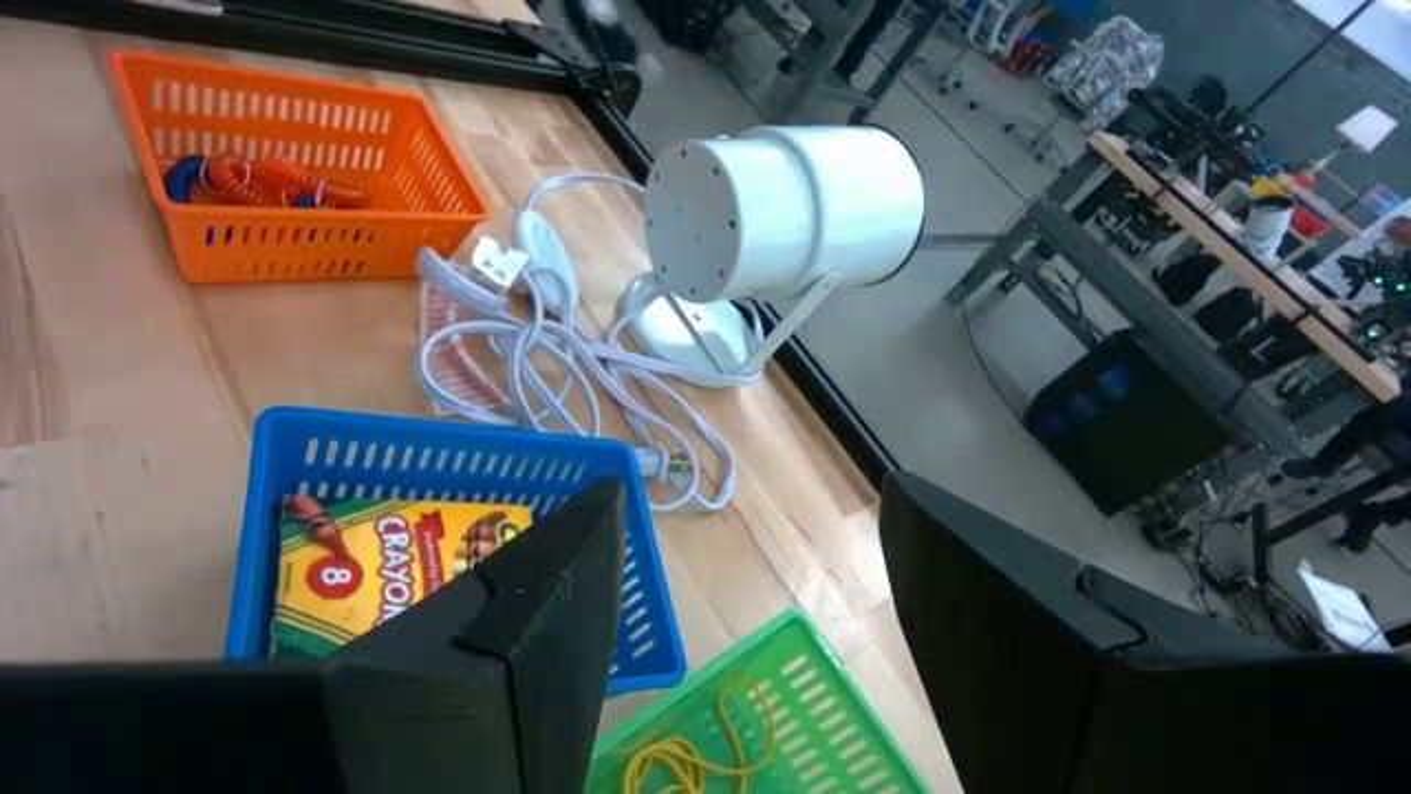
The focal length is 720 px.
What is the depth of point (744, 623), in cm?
37.8
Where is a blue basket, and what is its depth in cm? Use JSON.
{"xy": [331, 453], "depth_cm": 27.3}
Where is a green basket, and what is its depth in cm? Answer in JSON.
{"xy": [834, 746], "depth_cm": 31.8}
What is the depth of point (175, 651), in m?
0.246
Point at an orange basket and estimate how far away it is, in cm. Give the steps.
Position in the image: (203, 109)
Endpoints: (142, 166), (461, 166)
Apparent span = 461 - 142 = 319 px
True span ~ 14.8 cm
Depth = focal length * true span / apparent span = 720 * 14.8 / 319 = 33.4 cm
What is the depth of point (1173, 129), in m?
2.642
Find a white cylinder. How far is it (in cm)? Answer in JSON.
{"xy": [785, 206], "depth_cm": 38.8}
